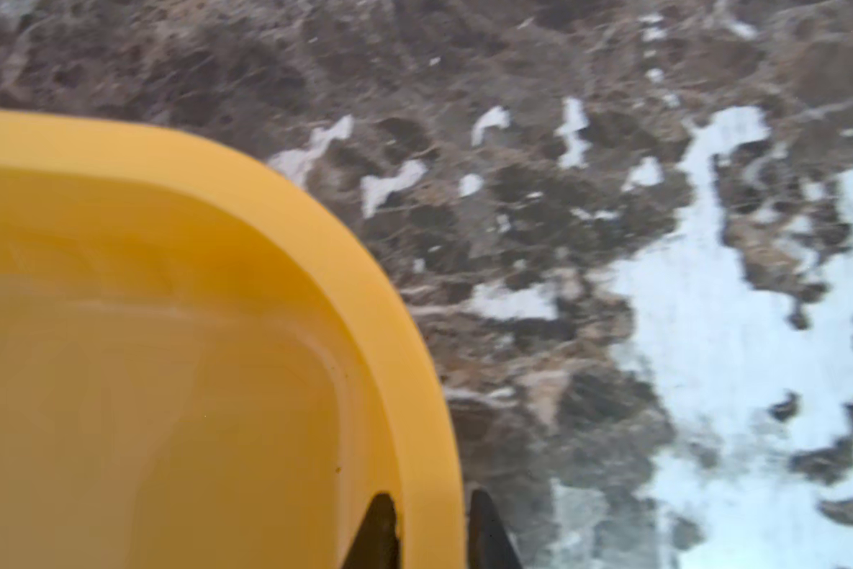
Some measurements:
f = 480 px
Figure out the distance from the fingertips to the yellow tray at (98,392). approximately 9 cm
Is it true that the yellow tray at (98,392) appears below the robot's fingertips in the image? no
